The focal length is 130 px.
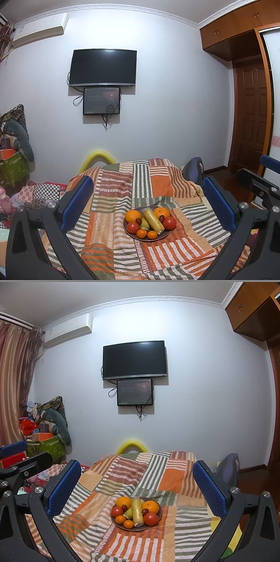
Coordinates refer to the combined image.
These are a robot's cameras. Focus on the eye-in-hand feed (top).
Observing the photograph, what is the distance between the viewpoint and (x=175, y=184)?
724mm

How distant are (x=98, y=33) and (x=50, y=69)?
27.66 inches

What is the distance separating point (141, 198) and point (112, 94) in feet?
3.51

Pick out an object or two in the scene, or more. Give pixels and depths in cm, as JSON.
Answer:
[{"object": "TV", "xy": [103, 68], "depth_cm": 122.1}, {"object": "wooden door", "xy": [251, 116], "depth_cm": 149.1}, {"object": "yellow-green cylinder", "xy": [153, 221], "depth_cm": 39.9}, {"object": "cloth", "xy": [159, 185], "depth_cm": 69.0}, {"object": "dark plate", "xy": [128, 233], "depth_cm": 38.0}]

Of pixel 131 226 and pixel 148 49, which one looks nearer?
pixel 131 226

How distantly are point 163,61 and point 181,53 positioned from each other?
34.5cm

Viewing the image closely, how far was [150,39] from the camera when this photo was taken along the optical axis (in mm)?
1329

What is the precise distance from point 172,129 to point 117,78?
909mm

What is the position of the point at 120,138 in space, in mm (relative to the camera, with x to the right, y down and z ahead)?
(-221, -18, 1497)

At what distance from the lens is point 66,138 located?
132.9cm

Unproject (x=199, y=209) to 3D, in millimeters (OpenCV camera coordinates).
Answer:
(259, 310, 490)

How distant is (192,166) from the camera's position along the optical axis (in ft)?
5.21

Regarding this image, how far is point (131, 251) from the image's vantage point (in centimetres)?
30.4

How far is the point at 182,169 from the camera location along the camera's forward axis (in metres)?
1.74

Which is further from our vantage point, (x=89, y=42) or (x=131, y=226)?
(x=89, y=42)

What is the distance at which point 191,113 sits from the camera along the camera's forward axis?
1.68 m

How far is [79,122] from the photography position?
4.399ft

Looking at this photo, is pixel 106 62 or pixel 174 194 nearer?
pixel 174 194
